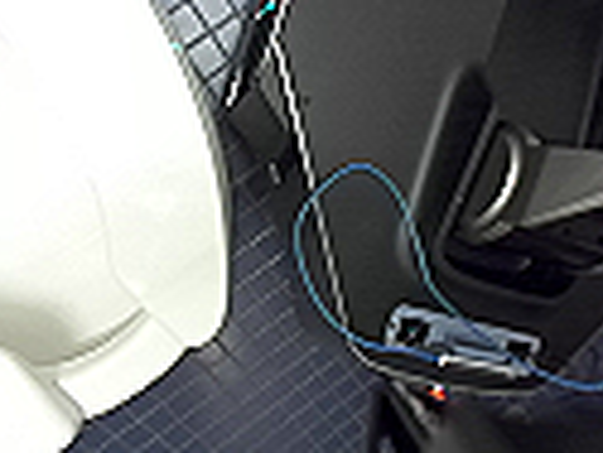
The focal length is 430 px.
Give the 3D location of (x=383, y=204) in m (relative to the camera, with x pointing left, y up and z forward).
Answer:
(-0.085, 0.022, 0.443)

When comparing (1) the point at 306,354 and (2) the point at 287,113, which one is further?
(1) the point at 306,354

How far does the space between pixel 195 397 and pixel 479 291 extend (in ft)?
1.722

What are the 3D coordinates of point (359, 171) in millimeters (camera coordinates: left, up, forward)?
(-58, 55, 431)

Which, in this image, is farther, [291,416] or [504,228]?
[291,416]

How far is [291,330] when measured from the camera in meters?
0.762

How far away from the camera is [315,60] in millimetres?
406

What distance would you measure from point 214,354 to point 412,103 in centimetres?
53.8

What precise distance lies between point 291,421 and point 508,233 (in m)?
0.573

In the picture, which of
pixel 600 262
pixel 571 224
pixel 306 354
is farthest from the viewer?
pixel 306 354

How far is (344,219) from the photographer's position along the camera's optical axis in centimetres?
43.5

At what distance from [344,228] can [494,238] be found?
0.146 metres

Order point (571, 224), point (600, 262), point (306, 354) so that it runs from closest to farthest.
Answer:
1. point (571, 224)
2. point (600, 262)
3. point (306, 354)

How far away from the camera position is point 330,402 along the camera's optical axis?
810 millimetres

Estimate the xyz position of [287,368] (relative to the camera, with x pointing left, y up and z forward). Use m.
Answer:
(0.025, -0.257, 0.774)

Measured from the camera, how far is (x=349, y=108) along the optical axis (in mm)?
420

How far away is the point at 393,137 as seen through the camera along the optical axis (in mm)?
437

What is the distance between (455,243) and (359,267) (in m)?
0.120

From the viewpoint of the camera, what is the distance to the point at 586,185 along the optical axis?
330 mm

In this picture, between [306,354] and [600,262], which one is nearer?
[600,262]

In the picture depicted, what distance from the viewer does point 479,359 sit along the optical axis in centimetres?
49.1

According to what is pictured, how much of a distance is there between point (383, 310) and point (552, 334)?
241mm

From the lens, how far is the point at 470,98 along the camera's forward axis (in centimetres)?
43.3
